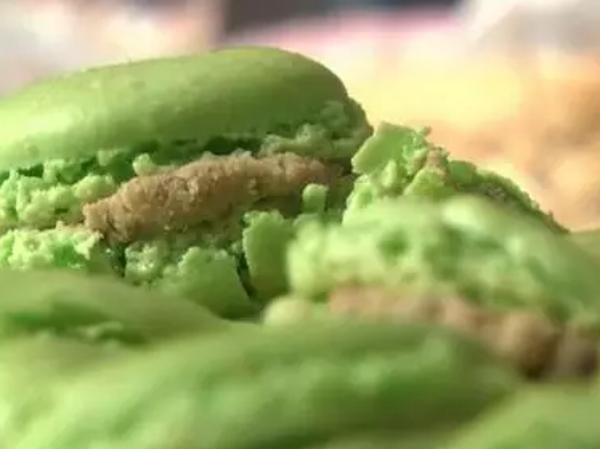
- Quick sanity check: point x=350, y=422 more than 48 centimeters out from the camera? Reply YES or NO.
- NO
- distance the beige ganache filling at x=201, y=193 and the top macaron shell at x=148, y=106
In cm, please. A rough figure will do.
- 1 centimeter
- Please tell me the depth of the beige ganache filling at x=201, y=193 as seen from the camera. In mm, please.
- 287 millimeters
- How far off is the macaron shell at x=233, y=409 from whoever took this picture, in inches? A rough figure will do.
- 9 inches
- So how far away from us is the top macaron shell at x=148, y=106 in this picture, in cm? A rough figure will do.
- 29 centimeters
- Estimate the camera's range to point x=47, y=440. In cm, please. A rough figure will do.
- 22 centimeters
